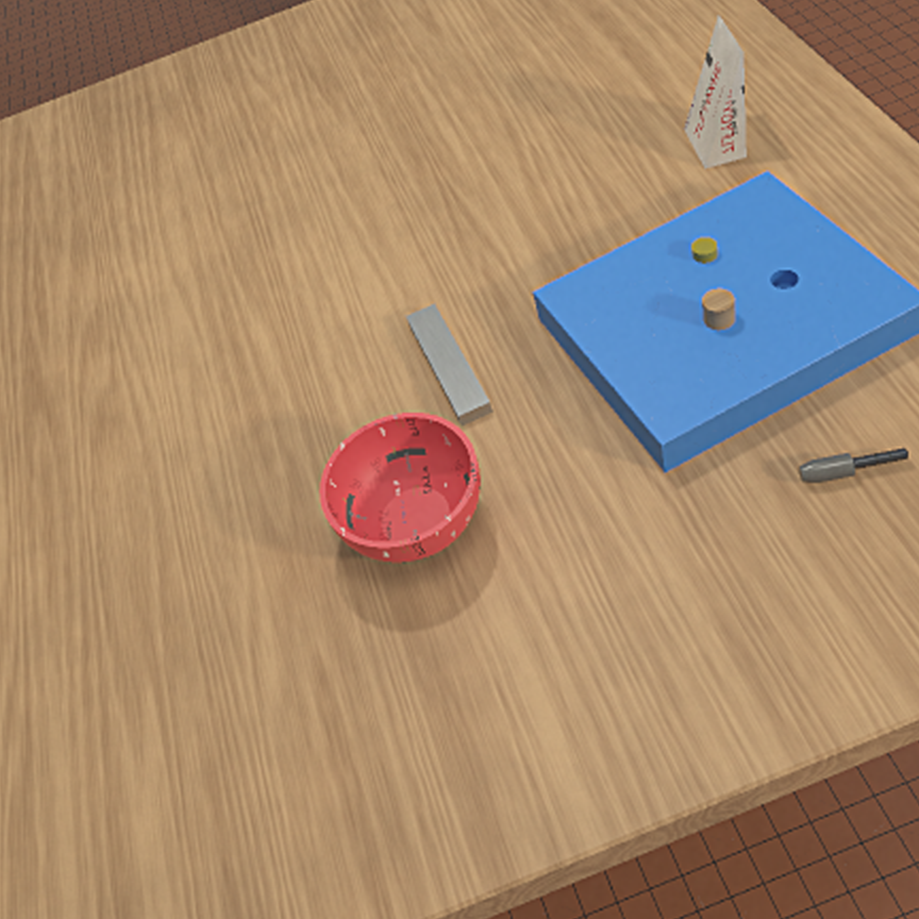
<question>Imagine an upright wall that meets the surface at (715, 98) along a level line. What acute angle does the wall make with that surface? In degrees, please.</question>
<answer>roughly 18°</answer>
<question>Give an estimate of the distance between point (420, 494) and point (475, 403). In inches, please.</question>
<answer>roughly 3 inches</answer>
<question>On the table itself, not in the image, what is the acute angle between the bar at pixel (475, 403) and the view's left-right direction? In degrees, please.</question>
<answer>roughly 69°</answer>
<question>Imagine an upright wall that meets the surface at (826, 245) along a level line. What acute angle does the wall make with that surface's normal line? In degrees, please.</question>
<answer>roughly 0°</answer>
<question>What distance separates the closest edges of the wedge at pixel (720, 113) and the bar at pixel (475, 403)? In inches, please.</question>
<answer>roughly 9 inches</answer>
